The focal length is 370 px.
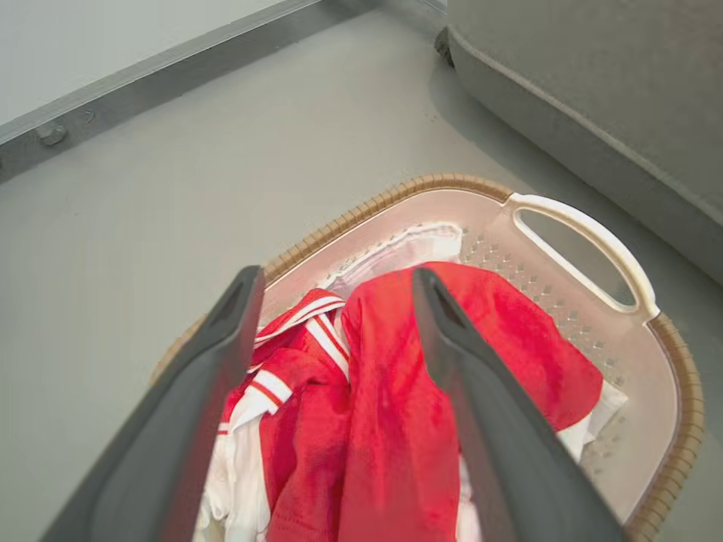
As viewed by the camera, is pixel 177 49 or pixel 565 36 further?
pixel 177 49

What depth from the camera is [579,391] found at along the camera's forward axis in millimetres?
245

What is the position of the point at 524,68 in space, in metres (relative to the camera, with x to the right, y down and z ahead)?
(0.170, -0.211, 0.398)

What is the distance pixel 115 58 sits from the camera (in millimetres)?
439

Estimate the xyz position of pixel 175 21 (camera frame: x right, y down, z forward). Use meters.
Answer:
(-0.241, -0.326, 0.456)

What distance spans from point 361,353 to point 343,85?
1.570 feet

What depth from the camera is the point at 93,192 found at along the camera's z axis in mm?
465

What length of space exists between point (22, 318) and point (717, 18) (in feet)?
2.293

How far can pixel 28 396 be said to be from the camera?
34.5 centimetres

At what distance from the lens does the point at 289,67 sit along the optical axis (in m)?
0.591

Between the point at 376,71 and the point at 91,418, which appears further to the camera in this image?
the point at 376,71

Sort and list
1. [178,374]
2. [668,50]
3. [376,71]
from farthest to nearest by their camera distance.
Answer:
[376,71]
[668,50]
[178,374]

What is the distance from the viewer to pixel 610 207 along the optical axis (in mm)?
485

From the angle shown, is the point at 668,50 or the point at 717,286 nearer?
the point at 668,50

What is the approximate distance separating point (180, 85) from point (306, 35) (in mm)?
231

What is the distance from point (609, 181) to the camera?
0.401 metres

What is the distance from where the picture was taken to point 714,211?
332mm

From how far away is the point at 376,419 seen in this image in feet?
0.735

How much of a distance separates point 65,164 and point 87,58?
6.10 inches

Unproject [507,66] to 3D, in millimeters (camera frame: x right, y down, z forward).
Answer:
(157, -221, 411)

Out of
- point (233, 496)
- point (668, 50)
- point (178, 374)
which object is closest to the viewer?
point (178, 374)

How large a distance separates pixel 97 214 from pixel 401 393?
45.7 cm

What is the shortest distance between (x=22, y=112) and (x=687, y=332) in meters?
0.823
